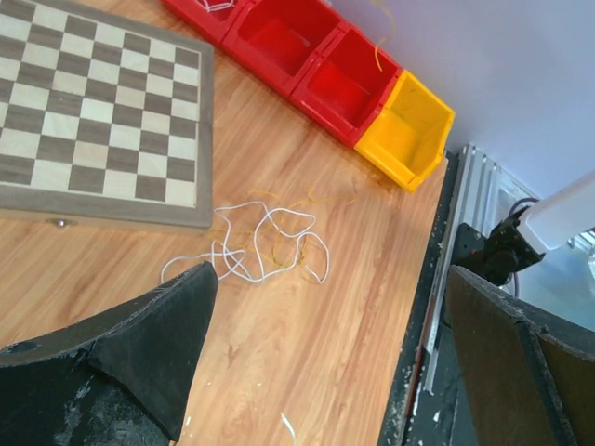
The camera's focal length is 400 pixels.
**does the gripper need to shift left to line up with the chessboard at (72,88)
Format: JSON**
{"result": true}

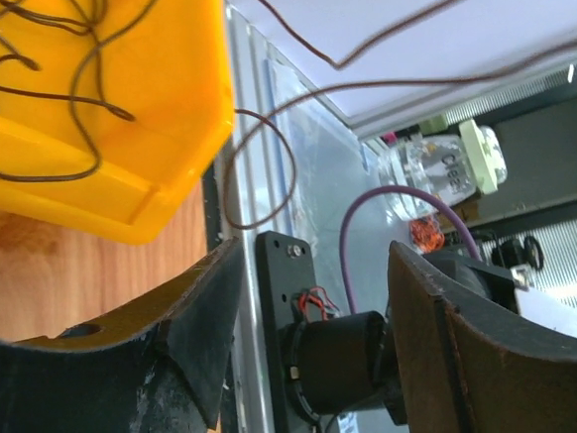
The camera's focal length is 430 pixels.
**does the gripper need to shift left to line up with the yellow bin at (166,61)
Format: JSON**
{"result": true}

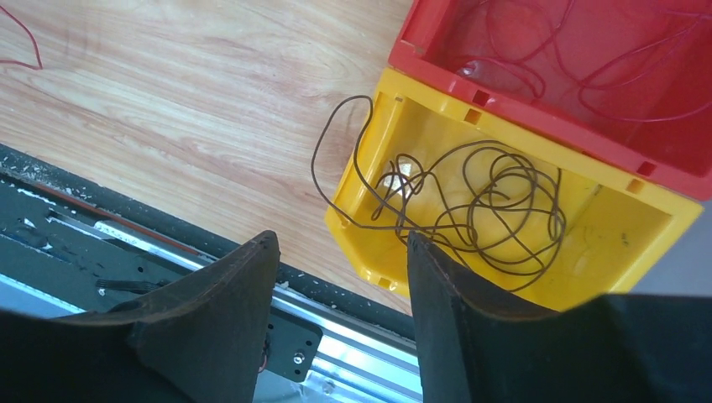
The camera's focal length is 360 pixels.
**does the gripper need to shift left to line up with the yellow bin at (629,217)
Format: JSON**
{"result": false}

